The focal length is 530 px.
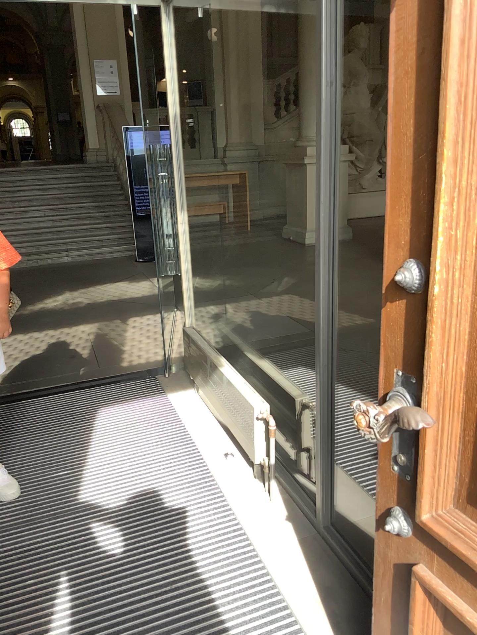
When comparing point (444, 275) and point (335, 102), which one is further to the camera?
point (335, 102)

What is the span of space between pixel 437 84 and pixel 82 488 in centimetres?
222

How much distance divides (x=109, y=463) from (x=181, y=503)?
0.51 m

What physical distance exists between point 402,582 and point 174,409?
216 centimetres

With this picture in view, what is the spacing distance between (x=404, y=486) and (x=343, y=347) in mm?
2899

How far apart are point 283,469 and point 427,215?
1.78 meters

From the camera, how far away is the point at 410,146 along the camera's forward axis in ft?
2.92

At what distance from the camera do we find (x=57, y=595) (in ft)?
6.03

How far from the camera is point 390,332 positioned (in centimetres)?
104

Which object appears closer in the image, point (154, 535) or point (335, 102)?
point (335, 102)

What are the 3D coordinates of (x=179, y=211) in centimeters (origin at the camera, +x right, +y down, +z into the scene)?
(-38, -64, 339)

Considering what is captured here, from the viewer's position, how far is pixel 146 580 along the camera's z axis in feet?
6.18

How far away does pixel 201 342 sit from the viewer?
9.84 ft

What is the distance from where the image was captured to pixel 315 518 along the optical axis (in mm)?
2041

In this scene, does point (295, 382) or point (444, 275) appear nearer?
point (444, 275)

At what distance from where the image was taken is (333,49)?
1.53m

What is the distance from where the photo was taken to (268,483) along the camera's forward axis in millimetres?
2363

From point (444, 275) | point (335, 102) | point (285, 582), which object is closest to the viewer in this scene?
point (444, 275)

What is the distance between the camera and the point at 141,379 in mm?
3588

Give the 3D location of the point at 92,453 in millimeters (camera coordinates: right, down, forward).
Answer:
(-743, 733, 2699)

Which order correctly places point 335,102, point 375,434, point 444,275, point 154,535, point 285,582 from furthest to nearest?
point 154,535 > point 285,582 > point 335,102 > point 375,434 > point 444,275

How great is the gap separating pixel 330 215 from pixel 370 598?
1.20 metres

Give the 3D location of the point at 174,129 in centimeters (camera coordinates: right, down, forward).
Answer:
(-39, -110, 320)
